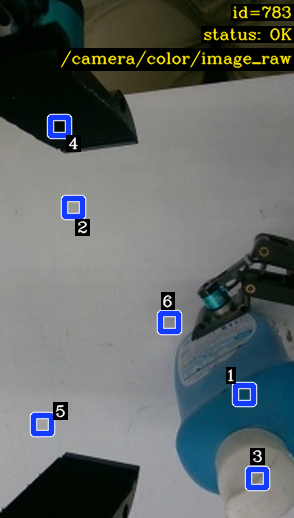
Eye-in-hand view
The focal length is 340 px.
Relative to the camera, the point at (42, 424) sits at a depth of 34.2 centimeters.
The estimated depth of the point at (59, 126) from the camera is 8.6 centimeters.
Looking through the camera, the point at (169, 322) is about 32.4 centimeters away.
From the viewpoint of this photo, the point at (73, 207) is 32.9 centimeters away.
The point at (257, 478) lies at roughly 13.0 centimeters from the camera.
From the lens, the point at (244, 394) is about 16.1 centimeters away.
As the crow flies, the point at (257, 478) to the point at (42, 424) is 27.4 centimeters.
